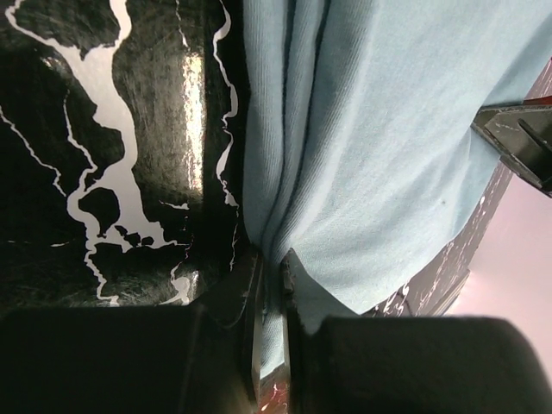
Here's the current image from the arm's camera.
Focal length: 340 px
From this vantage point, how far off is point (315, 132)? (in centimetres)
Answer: About 11 cm.
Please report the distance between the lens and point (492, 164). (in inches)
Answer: About 11 in.
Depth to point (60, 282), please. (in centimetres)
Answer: About 9 cm.
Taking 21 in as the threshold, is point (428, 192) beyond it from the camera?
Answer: No.
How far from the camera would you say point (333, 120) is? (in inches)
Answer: About 4 in.
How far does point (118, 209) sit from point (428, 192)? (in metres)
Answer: About 0.19 m.
